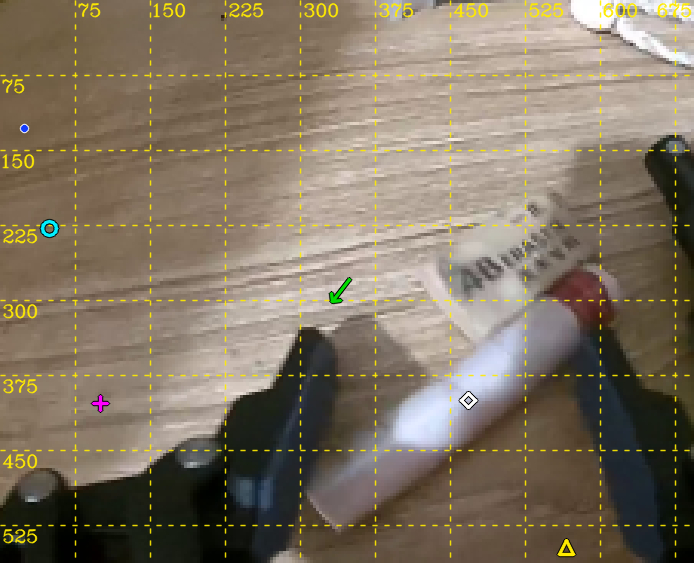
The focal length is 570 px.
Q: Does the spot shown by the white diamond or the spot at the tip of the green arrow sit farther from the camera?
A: spot at the tip of the green arrow
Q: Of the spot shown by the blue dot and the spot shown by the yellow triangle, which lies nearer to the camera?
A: spot shown by the yellow triangle
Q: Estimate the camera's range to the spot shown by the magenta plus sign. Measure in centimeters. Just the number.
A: 13.4
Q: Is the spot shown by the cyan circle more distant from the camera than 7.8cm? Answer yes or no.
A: Yes.
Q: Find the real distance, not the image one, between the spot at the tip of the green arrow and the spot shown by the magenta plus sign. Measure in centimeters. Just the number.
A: 6.6
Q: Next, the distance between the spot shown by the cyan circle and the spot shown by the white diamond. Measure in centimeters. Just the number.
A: 13.2
